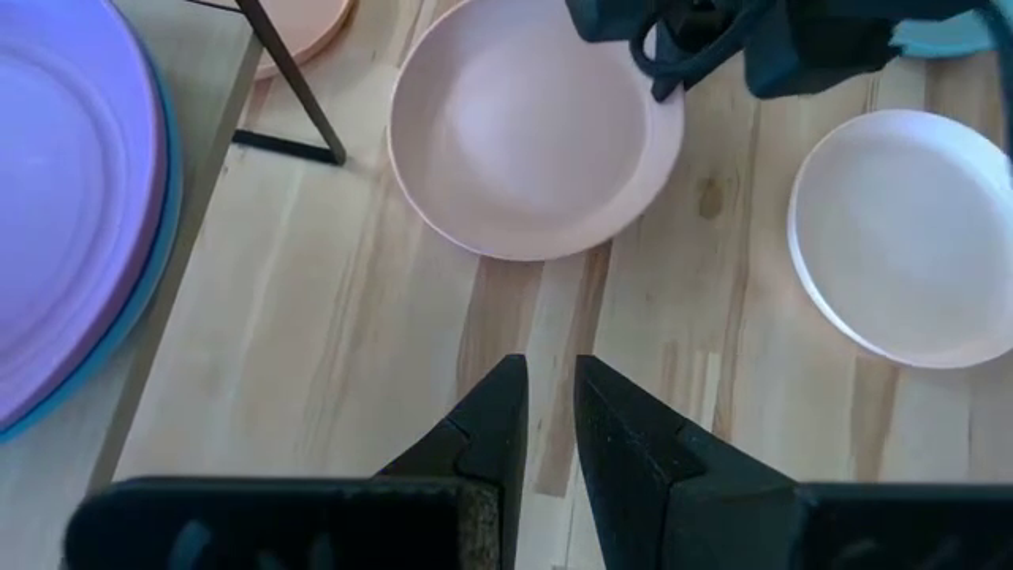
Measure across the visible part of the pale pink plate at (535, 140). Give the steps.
Real size ≈ 18.7 cm
Opposite edges: (415, 51), (635, 216)
Apparent size = √((635 − 415)² + (216 − 51)²) = 275 px
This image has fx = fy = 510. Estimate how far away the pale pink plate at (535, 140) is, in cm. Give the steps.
Depth = focal length × real size / apparent size = 510 × 18.7 / 275 = 34.7 cm
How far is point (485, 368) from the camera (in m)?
0.341
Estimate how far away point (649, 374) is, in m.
0.345
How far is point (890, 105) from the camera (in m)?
0.396
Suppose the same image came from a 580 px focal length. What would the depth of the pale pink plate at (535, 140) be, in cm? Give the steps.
Depth = focal length × real size / apparent size = 580 × 18.7 / 275 = 39.4 cm
